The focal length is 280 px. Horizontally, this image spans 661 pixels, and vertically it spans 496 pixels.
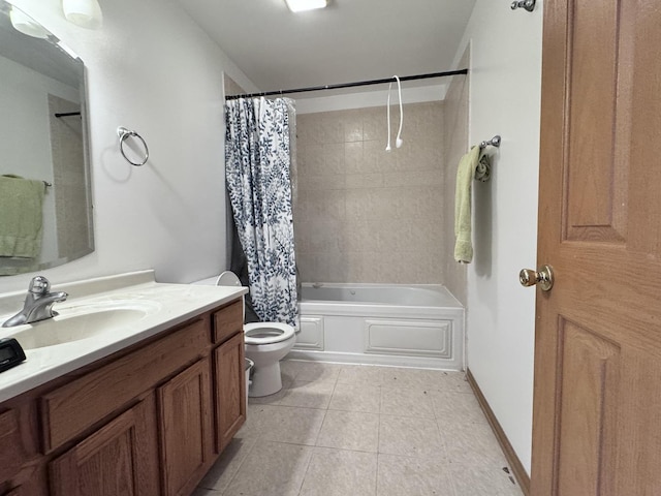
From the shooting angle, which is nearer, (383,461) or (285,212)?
(383,461)

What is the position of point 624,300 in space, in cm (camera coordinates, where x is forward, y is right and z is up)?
(53, 55, -10)

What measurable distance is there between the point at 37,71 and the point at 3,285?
0.78 meters

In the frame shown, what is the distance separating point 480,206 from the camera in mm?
1712

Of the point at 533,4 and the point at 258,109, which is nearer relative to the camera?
the point at 533,4

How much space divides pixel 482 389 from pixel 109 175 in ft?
7.55

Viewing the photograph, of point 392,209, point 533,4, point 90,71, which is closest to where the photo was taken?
point 533,4

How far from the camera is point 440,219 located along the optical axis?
2.85 m

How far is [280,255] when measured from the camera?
2162 mm

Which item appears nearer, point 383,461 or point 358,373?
point 383,461

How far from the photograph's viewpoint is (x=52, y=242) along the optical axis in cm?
108

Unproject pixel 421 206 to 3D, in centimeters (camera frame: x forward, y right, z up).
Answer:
(288, 94, 43)

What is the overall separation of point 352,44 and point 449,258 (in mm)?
1962

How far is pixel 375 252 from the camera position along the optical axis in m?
3.00

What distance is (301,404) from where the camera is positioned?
68.6 inches

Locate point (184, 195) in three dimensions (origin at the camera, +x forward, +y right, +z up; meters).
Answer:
(1.78, -0.92, 0.33)

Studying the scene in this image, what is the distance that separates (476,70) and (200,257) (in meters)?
2.16

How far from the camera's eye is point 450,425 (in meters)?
1.54

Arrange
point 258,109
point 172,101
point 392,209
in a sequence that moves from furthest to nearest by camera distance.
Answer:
point 392,209 > point 258,109 > point 172,101

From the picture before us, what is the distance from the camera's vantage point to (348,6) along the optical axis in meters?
1.74

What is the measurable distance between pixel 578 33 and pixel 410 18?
160 cm

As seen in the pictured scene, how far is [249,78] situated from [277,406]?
107 inches

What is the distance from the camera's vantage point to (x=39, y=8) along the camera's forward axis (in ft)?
3.40
